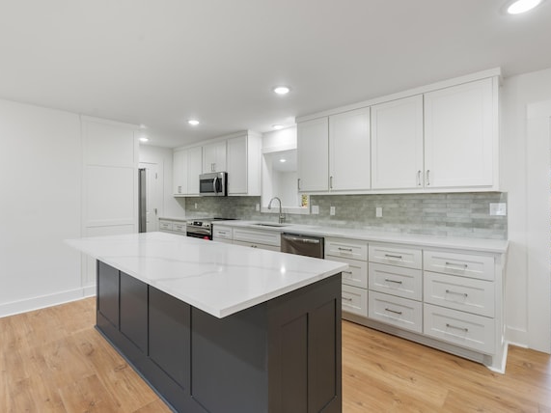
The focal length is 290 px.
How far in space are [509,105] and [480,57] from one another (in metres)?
0.67

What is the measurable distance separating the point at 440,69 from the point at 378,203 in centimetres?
145

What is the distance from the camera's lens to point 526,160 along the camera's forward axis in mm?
2478

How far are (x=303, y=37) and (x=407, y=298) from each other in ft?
7.32

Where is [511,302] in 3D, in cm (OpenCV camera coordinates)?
(205, 84, 258)

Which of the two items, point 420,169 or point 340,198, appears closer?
point 420,169

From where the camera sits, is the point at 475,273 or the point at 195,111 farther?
the point at 195,111

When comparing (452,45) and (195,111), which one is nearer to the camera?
(452,45)

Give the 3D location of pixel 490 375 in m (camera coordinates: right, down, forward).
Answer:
(1.53, 1.20, 2.10)

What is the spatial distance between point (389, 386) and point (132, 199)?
376 cm

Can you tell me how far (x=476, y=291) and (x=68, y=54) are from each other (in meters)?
3.51

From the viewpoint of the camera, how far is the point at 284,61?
2.24 meters

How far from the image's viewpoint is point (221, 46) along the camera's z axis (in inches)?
79.4

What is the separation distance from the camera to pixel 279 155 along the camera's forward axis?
450cm

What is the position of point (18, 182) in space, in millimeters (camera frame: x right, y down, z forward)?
(-2846, -262, 3137)

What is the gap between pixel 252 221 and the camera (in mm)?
4703

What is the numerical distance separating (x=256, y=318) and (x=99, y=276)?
215 centimetres

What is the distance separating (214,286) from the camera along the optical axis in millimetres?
1192

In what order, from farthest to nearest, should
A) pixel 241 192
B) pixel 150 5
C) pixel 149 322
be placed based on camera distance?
1. pixel 241 192
2. pixel 149 322
3. pixel 150 5

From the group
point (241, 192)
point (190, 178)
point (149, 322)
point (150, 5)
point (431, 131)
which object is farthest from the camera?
point (190, 178)

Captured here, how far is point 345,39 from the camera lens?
6.36 feet

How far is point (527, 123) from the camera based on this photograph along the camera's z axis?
2.47 m

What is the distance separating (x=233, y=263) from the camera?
5.27 feet
